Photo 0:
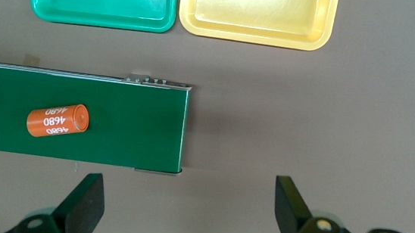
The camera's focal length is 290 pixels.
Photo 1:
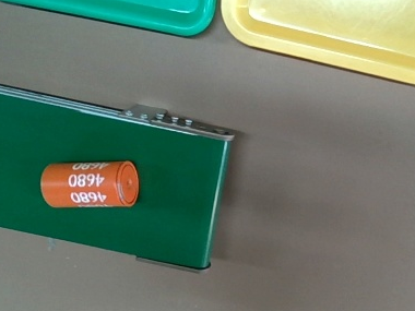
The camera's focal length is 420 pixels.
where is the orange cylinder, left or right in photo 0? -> Left
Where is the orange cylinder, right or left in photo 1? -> Left
